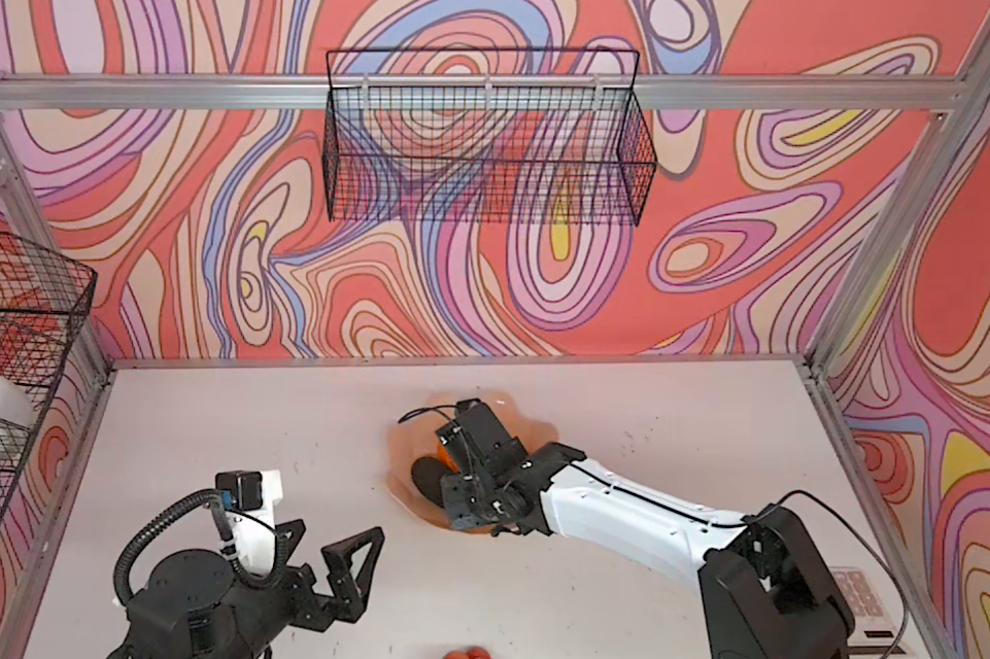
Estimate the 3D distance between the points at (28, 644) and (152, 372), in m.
0.495
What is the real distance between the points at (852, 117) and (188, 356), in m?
1.039
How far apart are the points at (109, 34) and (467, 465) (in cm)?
66.2
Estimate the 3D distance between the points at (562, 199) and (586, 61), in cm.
18.4
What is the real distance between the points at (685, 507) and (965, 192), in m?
0.708
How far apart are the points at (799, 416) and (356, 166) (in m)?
0.775
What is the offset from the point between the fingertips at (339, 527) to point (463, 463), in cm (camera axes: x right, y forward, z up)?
12.0, 6.7, 5.8
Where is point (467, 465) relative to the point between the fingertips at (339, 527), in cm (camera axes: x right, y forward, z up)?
12.4, 6.5, 5.6
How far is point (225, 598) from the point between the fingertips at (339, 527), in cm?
19.9
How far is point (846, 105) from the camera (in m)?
0.976
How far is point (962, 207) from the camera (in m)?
0.970
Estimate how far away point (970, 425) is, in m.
0.930
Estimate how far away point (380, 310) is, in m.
1.212
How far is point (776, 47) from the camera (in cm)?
92.0
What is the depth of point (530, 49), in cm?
92.0
